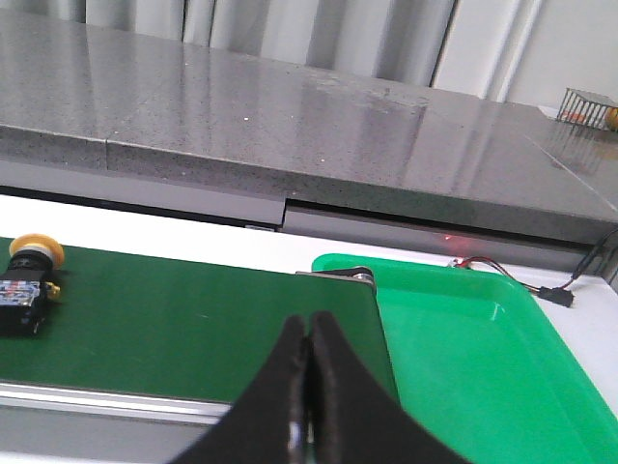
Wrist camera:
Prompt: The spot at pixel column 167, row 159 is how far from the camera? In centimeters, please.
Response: Roughly 57.3cm.

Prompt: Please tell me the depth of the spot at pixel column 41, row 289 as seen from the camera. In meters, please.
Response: Roughly 0.340m from the viewpoint.

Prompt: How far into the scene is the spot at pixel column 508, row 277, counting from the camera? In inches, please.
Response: Approximately 22.8in.

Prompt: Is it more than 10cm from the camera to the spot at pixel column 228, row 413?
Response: no

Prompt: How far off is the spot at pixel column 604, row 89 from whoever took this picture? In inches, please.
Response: Depth: 46.2in.

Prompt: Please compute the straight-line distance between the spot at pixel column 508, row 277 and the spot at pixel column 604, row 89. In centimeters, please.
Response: Somewhere around 86.1cm.

